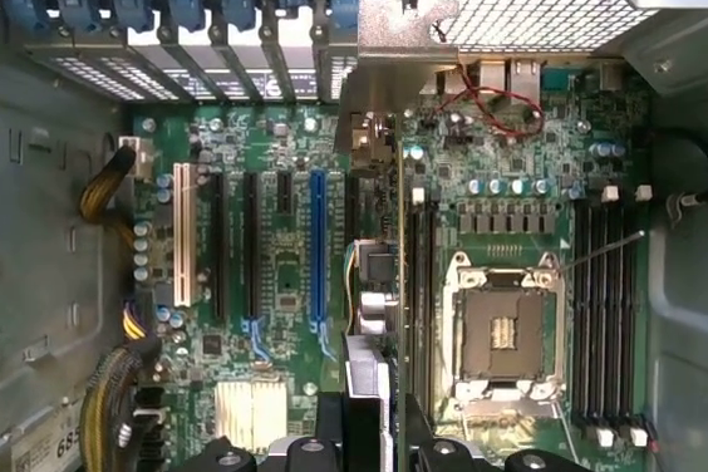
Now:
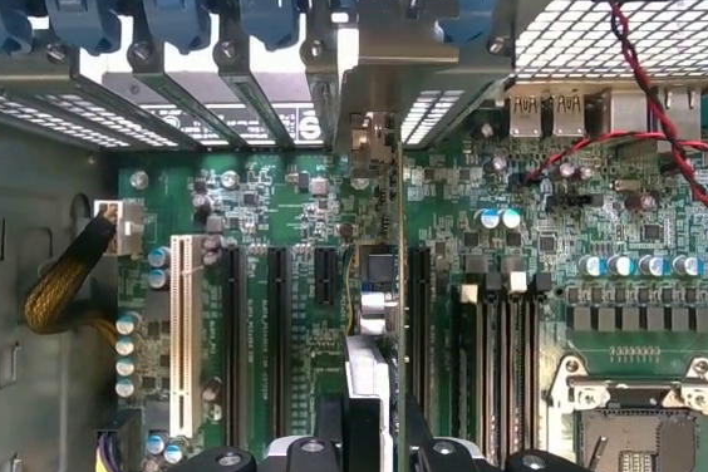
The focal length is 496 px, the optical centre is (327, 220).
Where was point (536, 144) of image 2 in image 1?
[437, 100]
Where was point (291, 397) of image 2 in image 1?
[261, 282]
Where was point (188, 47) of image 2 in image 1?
[194, 29]
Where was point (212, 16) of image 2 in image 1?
[206, 11]
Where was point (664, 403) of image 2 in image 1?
[523, 283]
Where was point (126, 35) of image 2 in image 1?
[156, 22]
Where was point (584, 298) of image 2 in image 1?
[470, 210]
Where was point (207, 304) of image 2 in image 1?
[200, 215]
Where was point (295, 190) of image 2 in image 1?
[263, 132]
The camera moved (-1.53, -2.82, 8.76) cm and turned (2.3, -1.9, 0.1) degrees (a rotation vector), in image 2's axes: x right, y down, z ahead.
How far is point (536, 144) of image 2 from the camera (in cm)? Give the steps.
Match in image 1: (437, 100)
Lens distortion: small
Without the rotation = (437, 100) rotated by (-2.3, 1.9, -0.1) degrees = (453, 120)
Disparity in x = 453 - 536 = -83 px
Pixels from centre = 453 - 327 = 126 px
Depth = (focal length × move right - pixels from centre × move ahead) / disparity = (496 × (-1.53) - 126 × 8.76) / (-83) = (-758.88 - 1103.76) / (-83) = -1862.64 / (-83) = 22.4 cm
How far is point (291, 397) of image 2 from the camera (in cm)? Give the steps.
Match in image 1: (261, 282)
Lens distortion: small
Without the rotation = (261, 282) rotated by (-2.3, 1.9, -0.1) degrees = (277, 302)
Disparity in y = 302 - 397 = -95 px
Pixels from centre = 302 - 220 = 82 px
Depth = (focal length × move down - pixels from centre × move ahead) / disparity = (496 × (-2.82) - 82 × 8.76) / (-95) = (-1398.72 - 718.32) / (-95) = -2117.04 / (-95) = 22.3 cm
